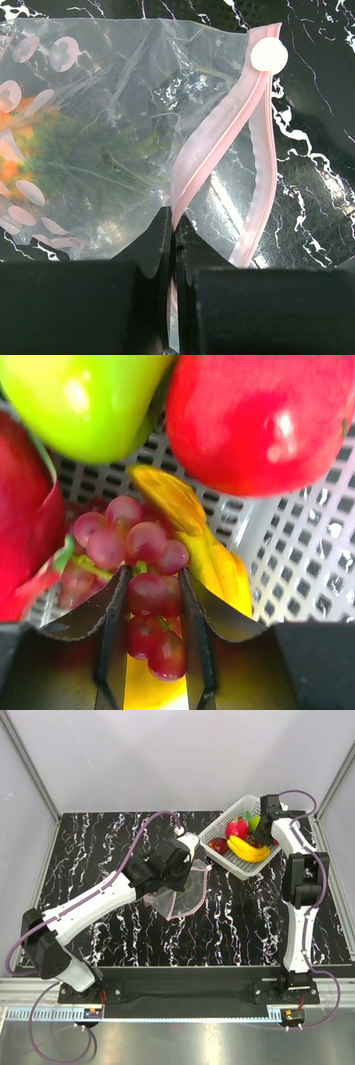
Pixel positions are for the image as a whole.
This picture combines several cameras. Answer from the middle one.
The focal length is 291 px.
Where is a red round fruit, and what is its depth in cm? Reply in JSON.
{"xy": [266, 421], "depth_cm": 9.8}
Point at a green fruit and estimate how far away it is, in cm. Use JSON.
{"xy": [82, 399], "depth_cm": 9.9}
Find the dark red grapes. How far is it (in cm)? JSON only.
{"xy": [148, 599], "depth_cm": 12.0}
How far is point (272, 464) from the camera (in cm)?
10.6
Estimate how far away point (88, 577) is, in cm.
15.3
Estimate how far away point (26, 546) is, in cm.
12.9
